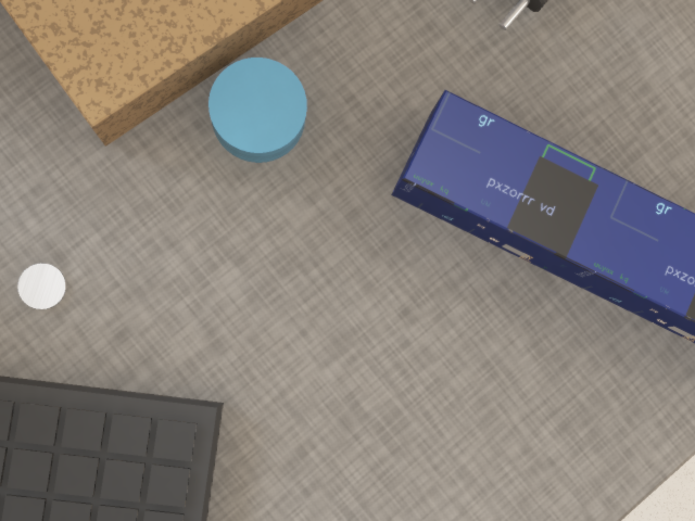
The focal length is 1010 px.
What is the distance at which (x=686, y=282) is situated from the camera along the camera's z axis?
1.407ft

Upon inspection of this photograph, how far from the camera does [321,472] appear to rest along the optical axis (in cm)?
45.0

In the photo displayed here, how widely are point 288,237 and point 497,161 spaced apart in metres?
0.10

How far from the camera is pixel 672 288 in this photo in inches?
16.85

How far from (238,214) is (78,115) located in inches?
3.30

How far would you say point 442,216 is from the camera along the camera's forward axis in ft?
1.50

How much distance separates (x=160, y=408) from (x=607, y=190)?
0.21m

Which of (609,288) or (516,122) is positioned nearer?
(609,288)

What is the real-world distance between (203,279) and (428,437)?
0.12 meters

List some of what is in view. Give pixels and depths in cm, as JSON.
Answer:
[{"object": "cylinder", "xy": [257, 110], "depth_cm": 44.3}, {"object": "box", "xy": [615, 239], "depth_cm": 42.8}, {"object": "coin", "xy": [41, 286], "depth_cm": 44.7}]

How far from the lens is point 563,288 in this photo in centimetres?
46.7

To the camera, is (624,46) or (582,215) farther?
(624,46)

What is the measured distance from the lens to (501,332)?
462mm

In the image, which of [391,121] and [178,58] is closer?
[178,58]

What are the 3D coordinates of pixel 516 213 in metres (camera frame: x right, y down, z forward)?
(0.071, -0.020, 0.426)

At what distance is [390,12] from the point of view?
474 millimetres

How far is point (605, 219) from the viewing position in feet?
1.41

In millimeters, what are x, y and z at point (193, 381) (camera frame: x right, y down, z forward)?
(-68, 53, 450)
